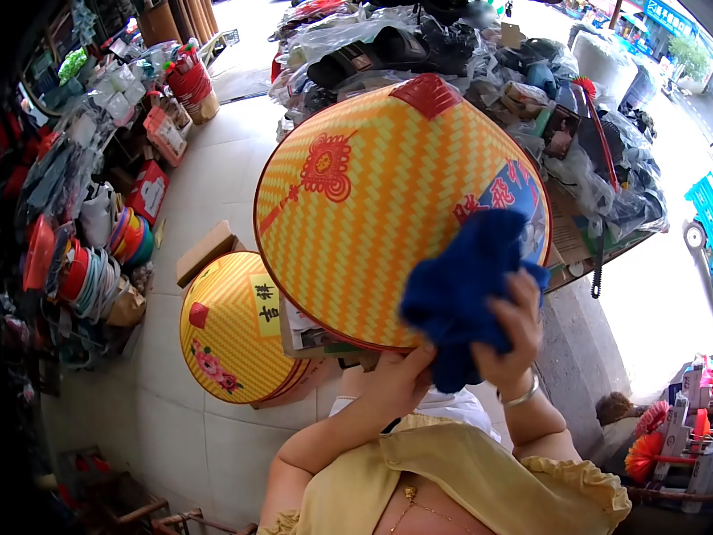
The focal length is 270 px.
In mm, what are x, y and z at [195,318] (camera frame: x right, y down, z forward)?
(-357, 113, 518)

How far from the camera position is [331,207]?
0.26m

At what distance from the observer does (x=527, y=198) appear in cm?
26.8

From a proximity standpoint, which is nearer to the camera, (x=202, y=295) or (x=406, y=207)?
(x=406, y=207)

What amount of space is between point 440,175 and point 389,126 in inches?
2.41

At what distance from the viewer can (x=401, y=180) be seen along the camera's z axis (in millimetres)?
223

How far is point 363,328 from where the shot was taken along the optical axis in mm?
276

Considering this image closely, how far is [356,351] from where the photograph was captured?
40.8 cm

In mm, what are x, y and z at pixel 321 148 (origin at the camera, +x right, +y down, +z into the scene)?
(-38, -121, 261)

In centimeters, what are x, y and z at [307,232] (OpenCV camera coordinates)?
(-5.0, -3.5, 27.5)

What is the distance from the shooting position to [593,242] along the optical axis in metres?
0.42

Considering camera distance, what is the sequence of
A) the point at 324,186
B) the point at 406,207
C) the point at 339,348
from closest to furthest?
the point at 406,207 → the point at 324,186 → the point at 339,348

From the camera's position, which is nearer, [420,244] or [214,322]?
[420,244]

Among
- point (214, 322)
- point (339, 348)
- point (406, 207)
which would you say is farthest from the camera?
point (214, 322)

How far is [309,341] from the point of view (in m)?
0.42

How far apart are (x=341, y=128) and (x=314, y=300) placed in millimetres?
179

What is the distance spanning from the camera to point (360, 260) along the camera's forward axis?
256mm

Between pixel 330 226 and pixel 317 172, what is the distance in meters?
0.06

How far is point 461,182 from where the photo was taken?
0.22 meters

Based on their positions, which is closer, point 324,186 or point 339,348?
point 324,186

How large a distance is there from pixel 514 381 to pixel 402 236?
0.632 ft

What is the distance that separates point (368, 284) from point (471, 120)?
18.5cm

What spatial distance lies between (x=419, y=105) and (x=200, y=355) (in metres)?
0.66
